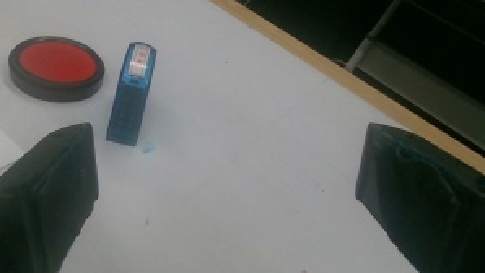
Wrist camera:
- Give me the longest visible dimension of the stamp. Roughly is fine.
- 3 inches.
